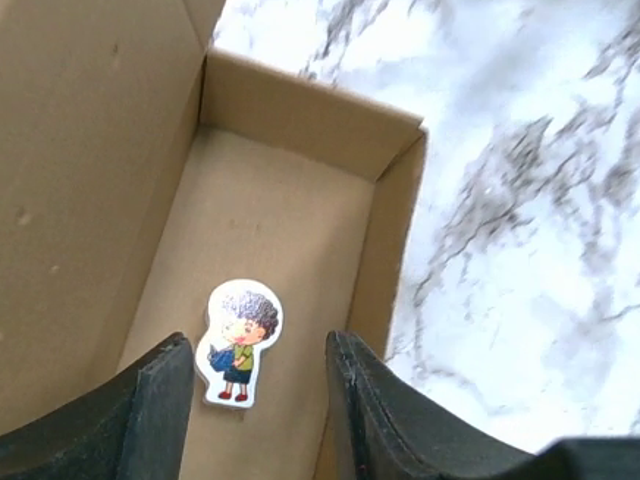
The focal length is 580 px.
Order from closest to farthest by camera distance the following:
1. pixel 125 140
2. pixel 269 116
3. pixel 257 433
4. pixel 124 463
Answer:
pixel 124 463 < pixel 125 140 < pixel 257 433 < pixel 269 116

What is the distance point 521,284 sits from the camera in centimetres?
28.5

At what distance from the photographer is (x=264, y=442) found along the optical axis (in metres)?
0.23

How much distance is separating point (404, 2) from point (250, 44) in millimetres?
93

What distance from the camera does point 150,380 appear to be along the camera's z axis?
0.339 feet

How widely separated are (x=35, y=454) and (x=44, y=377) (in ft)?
0.30

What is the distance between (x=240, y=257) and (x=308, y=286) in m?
0.03

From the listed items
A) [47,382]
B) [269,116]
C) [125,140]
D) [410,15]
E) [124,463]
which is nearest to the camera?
[124,463]

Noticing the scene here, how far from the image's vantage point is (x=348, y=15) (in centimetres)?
30.9

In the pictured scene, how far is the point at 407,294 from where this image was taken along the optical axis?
26.7 centimetres

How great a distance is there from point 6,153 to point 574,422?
10.22 inches

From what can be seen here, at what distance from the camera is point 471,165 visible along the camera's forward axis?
0.30m

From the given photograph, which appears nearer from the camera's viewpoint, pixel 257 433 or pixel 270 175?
pixel 257 433

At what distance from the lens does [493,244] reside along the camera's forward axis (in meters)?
0.29

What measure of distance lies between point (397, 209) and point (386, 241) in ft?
0.04

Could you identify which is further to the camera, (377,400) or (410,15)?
(410,15)

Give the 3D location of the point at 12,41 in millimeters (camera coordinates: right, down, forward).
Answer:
(-63, -41, 117)

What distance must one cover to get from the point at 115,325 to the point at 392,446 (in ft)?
0.48

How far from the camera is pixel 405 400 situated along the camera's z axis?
0.10 metres

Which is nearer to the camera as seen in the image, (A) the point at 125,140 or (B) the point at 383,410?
(B) the point at 383,410

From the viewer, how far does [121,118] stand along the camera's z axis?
166 millimetres

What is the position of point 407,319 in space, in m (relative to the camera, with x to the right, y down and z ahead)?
(0.040, 0.036, 0.263)

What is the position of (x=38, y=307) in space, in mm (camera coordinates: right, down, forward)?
(-72, 17, 142)
